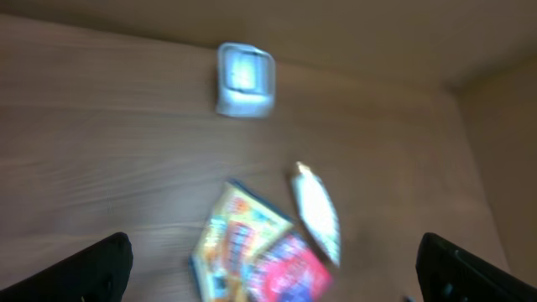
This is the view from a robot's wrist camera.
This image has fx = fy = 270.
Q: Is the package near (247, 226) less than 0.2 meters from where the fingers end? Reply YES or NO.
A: NO
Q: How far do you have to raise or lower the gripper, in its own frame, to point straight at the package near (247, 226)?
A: down 0.253 meters
